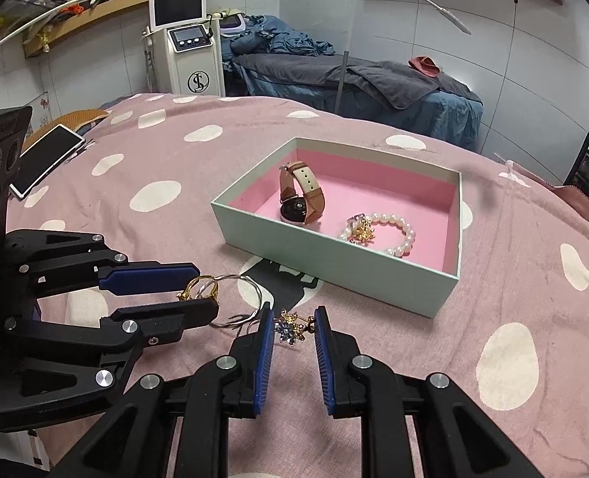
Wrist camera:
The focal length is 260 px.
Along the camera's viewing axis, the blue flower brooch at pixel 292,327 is 11.2 cm out.
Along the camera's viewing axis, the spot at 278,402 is 13.0 cm out.
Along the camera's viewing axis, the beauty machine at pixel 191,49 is 101.9 cm out.
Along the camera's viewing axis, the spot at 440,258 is 20.1 cm out.
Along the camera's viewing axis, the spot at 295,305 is 18.4 cm out.
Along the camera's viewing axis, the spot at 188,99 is 57.4 cm out.
